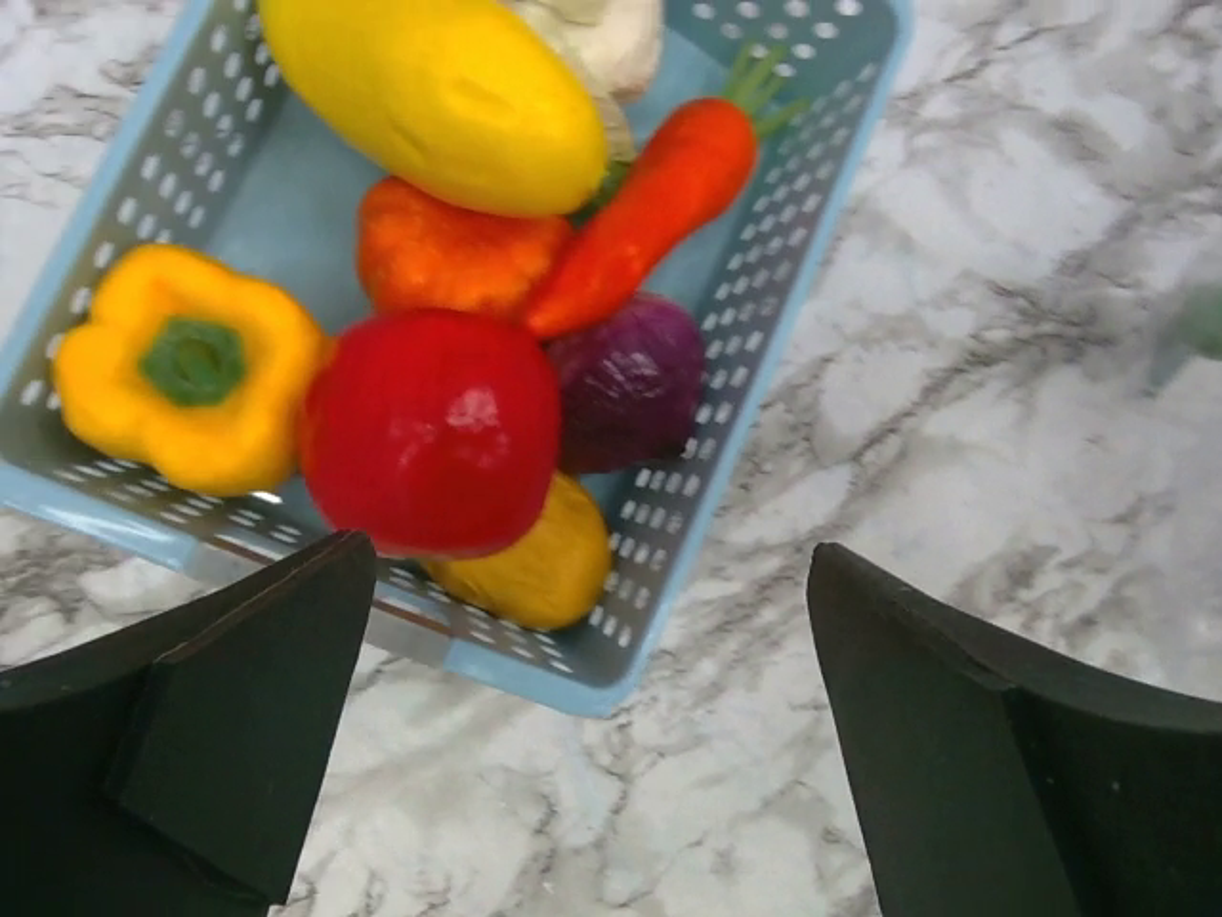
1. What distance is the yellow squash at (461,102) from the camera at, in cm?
20.5 cm, roughly.
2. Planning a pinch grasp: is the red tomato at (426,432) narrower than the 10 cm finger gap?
Yes
